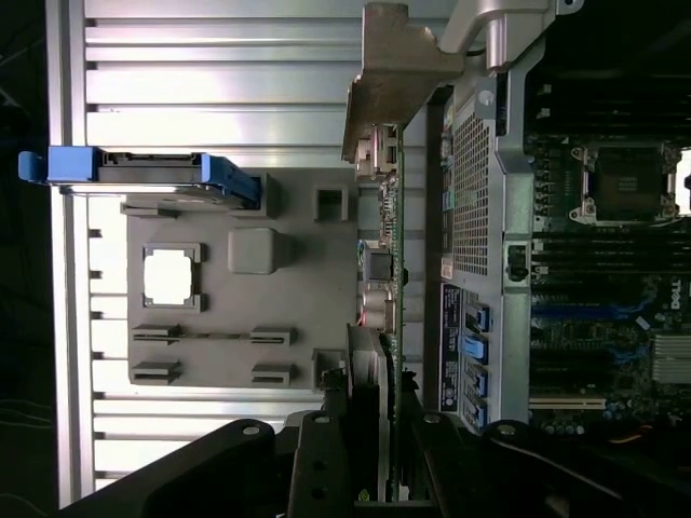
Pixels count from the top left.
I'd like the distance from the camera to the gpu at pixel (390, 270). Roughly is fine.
~0.15 m.
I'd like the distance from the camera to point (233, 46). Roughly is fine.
~0.40 m.
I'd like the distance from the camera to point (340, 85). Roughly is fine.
~0.40 m.
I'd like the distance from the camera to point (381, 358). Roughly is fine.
~0.13 m.
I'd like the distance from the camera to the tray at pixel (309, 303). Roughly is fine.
~0.40 m.
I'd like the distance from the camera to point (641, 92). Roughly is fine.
~0.37 m.
